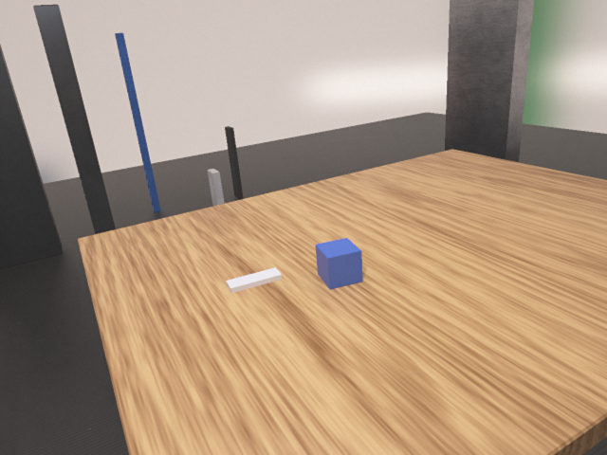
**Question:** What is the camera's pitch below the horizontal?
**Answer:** About 22°

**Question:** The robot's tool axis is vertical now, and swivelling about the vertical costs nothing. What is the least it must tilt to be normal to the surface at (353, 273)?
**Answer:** About 90°

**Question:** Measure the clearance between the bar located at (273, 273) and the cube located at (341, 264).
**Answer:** About 51 millimetres

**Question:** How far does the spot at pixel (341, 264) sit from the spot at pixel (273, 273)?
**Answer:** About 106 millimetres

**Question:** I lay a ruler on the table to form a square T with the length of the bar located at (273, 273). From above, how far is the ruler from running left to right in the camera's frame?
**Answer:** About 68°

